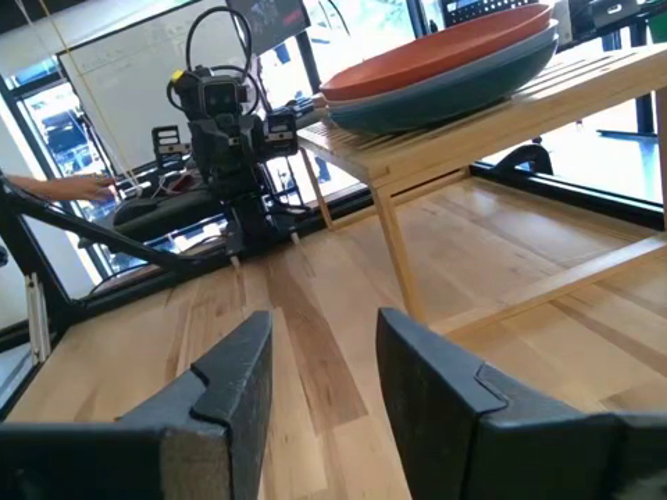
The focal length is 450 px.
fingertips → the dark teal plate at [420, 111]: 26.9 centimetres
in-hand camera vertical offset from the gripper axis to the blue plate at [525, 47]: Up 7.8 centimetres
L/R of the blue plate at [525, 47] w.r.t. gripper: Right
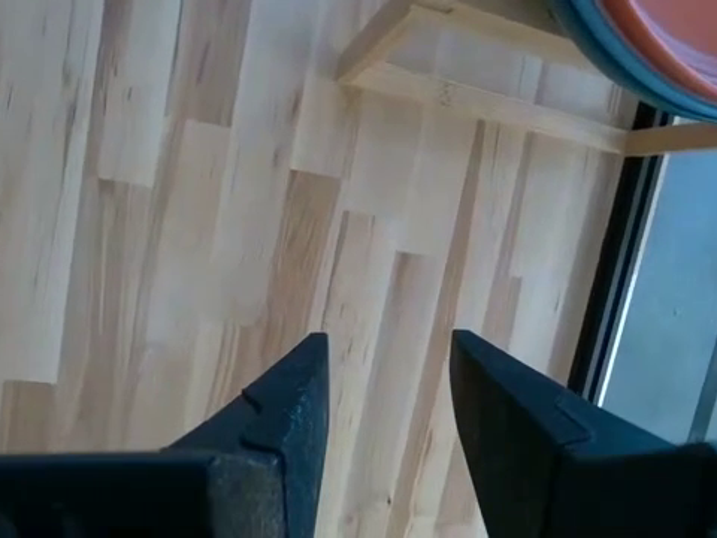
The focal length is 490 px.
fingertips → the blue plate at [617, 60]: 13.4 centimetres
